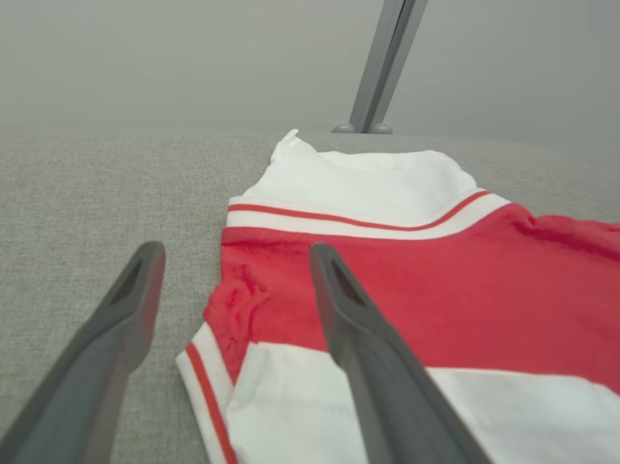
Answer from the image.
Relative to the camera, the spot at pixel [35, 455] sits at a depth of 50 mm.
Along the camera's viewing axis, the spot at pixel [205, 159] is 260 mm out.
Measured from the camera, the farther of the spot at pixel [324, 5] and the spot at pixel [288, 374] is the spot at pixel [324, 5].
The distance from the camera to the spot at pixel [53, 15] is 435 mm.
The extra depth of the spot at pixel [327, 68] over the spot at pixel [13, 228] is 410 mm.
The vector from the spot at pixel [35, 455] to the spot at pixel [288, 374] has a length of 94 mm.
